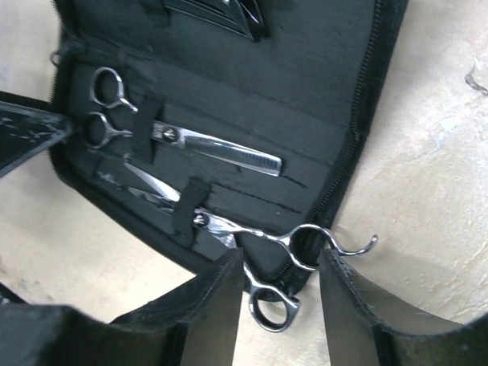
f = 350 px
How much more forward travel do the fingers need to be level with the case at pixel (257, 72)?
9 cm.
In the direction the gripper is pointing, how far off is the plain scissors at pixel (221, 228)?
4 cm.
